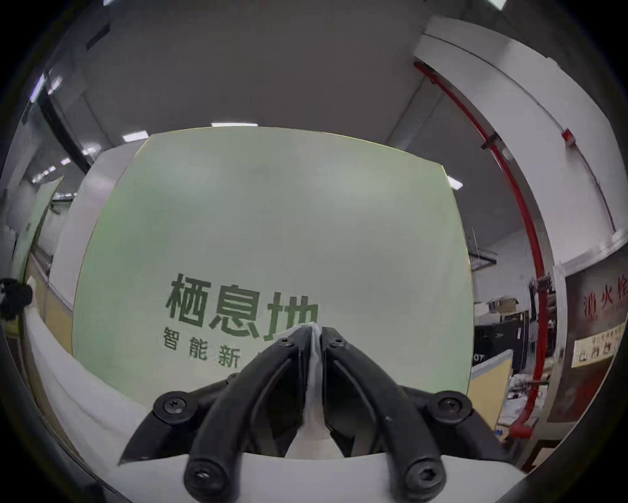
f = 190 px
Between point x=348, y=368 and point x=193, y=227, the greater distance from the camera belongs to point x=193, y=227.
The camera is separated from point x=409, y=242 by 40.1 centimetres.
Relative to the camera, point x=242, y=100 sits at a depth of 280.4 centimetres.
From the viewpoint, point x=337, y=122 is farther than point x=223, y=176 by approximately 296.0 centimetres.
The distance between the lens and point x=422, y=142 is 279.7 centimetres.
